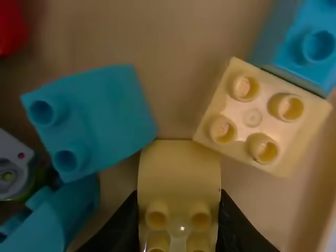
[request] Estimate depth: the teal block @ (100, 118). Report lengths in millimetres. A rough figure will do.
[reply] 66 millimeters
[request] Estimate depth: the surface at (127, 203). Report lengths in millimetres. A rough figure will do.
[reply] 78 millimeters
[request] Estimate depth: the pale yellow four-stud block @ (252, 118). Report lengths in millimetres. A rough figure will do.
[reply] 72 millimeters
